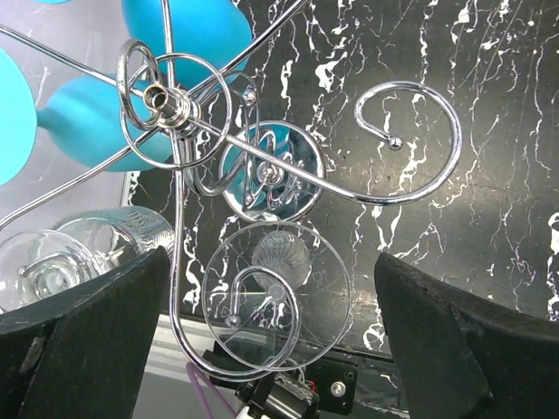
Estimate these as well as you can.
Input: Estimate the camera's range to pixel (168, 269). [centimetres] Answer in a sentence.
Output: Measured from the camera, pixel (168, 269) is 14.9 cm away.
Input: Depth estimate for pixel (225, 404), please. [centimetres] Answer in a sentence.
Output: From where the picture was taken, pixel (225, 404) is about 48.4 cm away.
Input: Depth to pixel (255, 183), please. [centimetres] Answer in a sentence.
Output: The camera sees pixel (255, 183) at a depth of 47.9 cm.
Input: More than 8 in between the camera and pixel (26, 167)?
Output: yep
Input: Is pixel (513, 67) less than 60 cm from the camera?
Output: yep
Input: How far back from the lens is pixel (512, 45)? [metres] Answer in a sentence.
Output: Along the camera's viewing axis, pixel (512, 45) is 0.447 m out.
